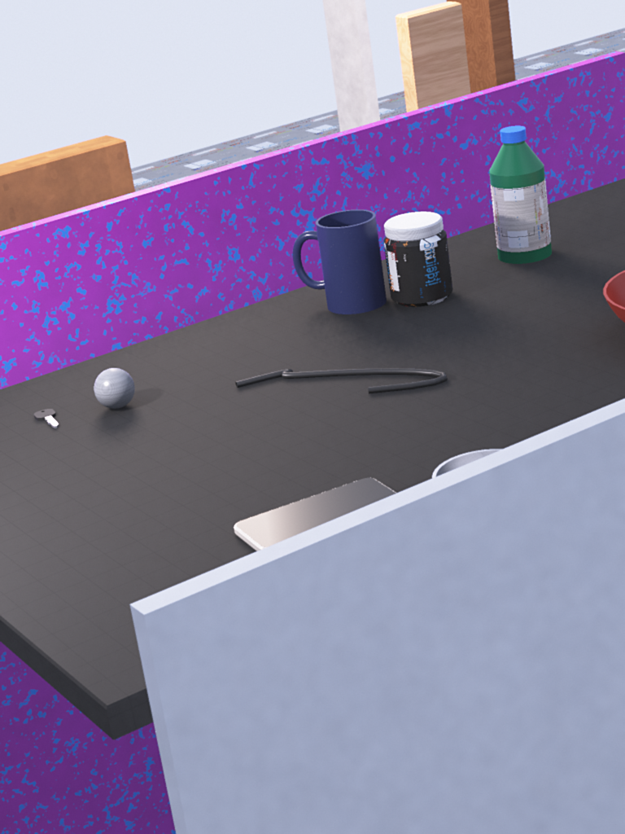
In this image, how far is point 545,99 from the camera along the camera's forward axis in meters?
2.559

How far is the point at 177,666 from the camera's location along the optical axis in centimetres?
116.6

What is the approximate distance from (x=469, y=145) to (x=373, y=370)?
0.758 meters

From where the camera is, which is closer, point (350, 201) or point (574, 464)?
point (574, 464)

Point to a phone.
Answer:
(309, 512)

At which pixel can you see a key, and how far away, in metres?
(46, 416), 1.858 metres

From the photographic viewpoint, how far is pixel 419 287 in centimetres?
201.2

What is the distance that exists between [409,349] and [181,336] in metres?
0.296

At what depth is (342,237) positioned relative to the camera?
6.565ft

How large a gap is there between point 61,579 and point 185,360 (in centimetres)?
51.2

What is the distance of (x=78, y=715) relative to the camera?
238.3cm

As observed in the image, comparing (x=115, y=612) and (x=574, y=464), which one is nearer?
(x=574, y=464)

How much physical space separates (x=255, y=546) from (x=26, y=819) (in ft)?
3.403

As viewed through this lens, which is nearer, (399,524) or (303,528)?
(399,524)

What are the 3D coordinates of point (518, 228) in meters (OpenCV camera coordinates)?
(0.246, -0.225, 2.103)

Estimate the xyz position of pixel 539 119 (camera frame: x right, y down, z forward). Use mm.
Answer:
(331, -433, 2563)

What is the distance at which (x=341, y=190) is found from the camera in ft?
7.886

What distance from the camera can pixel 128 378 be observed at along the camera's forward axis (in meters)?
1.847

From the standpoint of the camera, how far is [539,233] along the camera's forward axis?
211.1 centimetres
